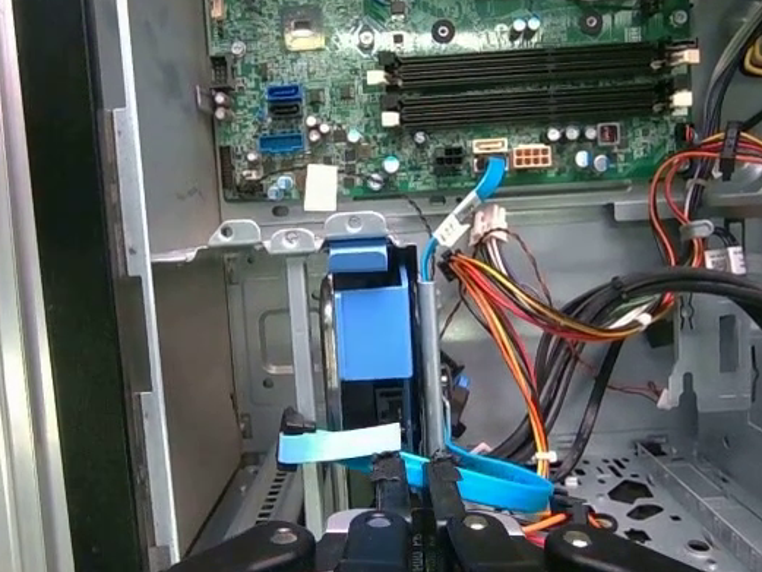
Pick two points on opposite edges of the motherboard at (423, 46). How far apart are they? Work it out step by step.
True size ≈ 24.7 cm
Opposite edges: (210, 56), (690, 35)
Size in pixels = √((690 − 210)² + (56 − 35)²) = 480 px
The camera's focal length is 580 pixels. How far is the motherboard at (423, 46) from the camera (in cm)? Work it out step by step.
Distance = focal length × true size / size in pixels = 580 × 24.7 / 480 = 29.8 cm
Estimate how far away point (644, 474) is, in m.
0.298
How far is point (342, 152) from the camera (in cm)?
30.6
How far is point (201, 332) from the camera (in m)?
0.274
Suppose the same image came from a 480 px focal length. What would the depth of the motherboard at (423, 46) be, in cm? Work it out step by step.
Distance = focal length × true size / size in pixels = 480 × 24.7 / 480 = 24.7 cm
